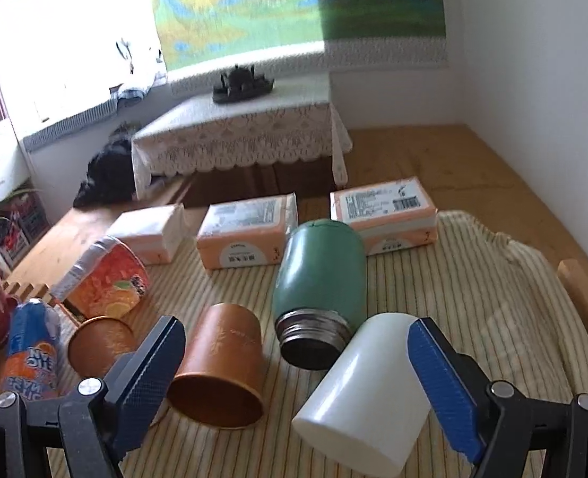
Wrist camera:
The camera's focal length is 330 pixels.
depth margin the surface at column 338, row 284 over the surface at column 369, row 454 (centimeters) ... 9.9
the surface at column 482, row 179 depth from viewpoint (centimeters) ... 106.8
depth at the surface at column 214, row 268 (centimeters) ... 38.5
